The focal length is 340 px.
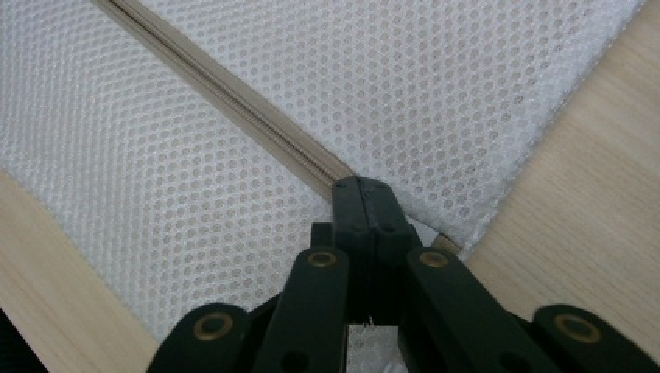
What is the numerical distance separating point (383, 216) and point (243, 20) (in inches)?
3.88

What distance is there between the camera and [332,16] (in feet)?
0.407

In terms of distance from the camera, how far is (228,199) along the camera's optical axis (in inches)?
4.83

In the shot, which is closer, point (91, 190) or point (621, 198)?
point (621, 198)

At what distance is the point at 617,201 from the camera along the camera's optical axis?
0.103 m

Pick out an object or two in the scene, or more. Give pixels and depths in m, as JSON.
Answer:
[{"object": "zipper", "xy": [234, 100], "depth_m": 0.128}]

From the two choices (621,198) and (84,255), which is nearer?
(621,198)

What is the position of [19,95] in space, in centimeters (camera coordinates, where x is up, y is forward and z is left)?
(3.9, 14.4, 13.2)

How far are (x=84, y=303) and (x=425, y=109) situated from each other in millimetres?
145

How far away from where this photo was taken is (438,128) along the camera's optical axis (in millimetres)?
112

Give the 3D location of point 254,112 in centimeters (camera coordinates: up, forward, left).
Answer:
(2.7, 12.6, 2.8)

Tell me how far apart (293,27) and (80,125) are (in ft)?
0.311

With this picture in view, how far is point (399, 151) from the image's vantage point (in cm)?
10.9

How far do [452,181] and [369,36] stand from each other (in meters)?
0.059

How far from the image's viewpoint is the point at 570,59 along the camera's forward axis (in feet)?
0.352

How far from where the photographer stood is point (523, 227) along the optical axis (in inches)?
4.19

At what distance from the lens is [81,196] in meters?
0.133

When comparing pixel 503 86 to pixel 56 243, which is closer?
pixel 503 86
